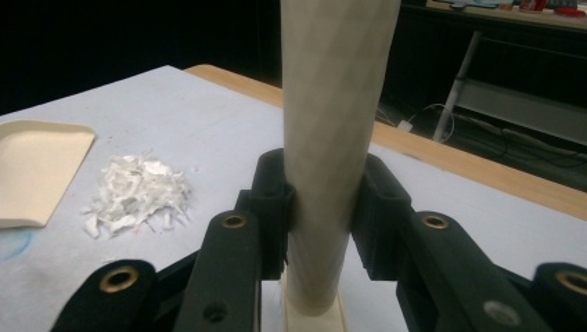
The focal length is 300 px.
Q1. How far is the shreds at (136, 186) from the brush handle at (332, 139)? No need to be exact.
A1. About 12 in.

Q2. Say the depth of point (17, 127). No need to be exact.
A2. About 16 in.

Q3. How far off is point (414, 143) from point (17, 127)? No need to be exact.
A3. About 23 in.

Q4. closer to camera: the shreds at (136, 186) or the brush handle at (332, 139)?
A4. The brush handle.

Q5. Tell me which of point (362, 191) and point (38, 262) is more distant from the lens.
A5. Point (38, 262).

